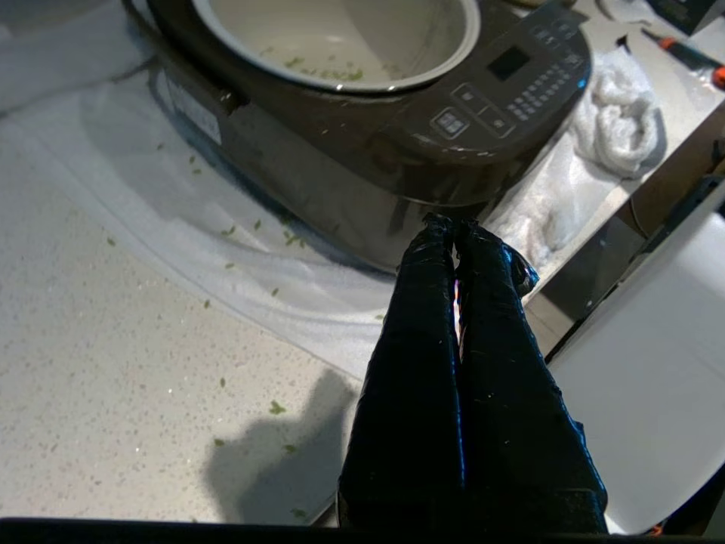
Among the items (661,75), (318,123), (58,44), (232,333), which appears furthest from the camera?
(661,75)

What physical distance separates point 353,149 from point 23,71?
41.6cm

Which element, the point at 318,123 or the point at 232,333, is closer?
the point at 318,123

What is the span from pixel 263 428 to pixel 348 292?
14.2 centimetres

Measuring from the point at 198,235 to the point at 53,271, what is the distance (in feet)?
0.40

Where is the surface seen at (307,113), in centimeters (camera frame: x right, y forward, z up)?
(-3.8, 35.0, 11.1)

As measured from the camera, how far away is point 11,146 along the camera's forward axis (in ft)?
1.64

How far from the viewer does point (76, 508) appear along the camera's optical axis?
0.35 meters

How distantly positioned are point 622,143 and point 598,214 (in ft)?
0.30

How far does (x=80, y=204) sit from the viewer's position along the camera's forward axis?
479 millimetres

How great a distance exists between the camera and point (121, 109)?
53.8 centimetres

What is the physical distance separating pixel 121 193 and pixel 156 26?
166 mm

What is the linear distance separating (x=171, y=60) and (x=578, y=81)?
1.013ft

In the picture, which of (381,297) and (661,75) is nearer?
(381,297)

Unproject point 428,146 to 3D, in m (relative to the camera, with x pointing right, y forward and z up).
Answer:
(0.043, 0.312, 0.080)

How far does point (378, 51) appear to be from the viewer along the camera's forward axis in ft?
1.75

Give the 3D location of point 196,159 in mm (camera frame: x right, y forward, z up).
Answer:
(-169, 519, 115)

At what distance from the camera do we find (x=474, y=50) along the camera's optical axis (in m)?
0.37

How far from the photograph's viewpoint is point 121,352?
1.350 ft

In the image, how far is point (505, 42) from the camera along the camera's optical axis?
1.192ft

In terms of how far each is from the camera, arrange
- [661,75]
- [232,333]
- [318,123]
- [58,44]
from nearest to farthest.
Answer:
[318,123] < [232,333] < [58,44] < [661,75]

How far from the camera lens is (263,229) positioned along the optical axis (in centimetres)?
48.8

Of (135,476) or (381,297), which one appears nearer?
(135,476)
